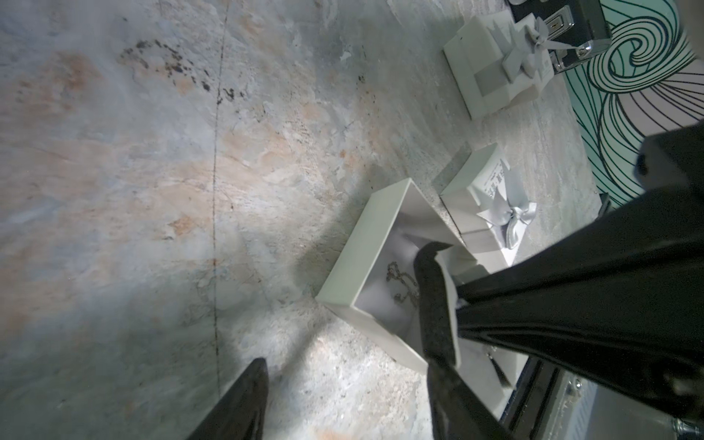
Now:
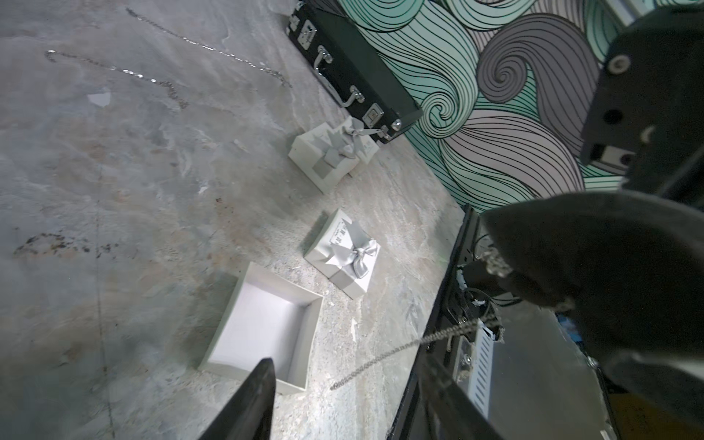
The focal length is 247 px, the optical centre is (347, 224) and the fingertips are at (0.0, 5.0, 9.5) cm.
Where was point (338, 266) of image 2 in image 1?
[488, 223]
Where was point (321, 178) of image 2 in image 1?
[480, 95]
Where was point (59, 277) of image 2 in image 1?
[172, 113]
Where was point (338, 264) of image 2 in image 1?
[490, 220]
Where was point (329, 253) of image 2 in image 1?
[481, 201]
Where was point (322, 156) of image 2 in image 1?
[499, 59]
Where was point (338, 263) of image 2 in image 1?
[490, 218]
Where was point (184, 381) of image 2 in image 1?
[298, 308]
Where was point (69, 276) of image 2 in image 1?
[184, 118]
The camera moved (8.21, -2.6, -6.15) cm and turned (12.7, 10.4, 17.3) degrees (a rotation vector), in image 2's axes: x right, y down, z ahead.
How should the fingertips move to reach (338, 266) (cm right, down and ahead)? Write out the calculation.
Match in image 1: (488, 223)
Lens distortion: small
With the camera's turn undone = (488, 223) rotated by (-12.7, -10.4, -17.3) degrees = (437, 243)
Parallax in x = 437 - 338 = 99 px
Pixels from centre = 437 - 347 = 90 px
Depth = (focal length * move right - pixels from centre * move ahead) / parallax = (247 * 8.21 - 90 * (-6.15)) / 99 = (2027.87 - (-553.5)) / 99 = 2581.37 / 99 = 26.1 cm
Right of the camera ~ -1.0 cm
Down from the camera ~ 4.2 cm
Offset = (right, down, depth) - fingertips = (-1.0, 4.2, 26.1) - (0.0, 5.0, 9.5) = (-1.0, -0.8, 16.6) cm
Between the fingers? no
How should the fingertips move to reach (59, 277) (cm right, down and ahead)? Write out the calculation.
Match in image 1: (172, 113)
Lens distortion: small, but non-square pixels can throw off triangulation
Depth ~ 15.5 cm
Right of the camera ~ -18.1 cm
Down from the camera ~ 3.1 cm
Offset = (right, down, depth) - fingertips = (-18.1, 3.1, 15.5) - (0.0, 5.0, 9.5) = (-18.1, -1.9, 6.0) cm
Between the fingers? no
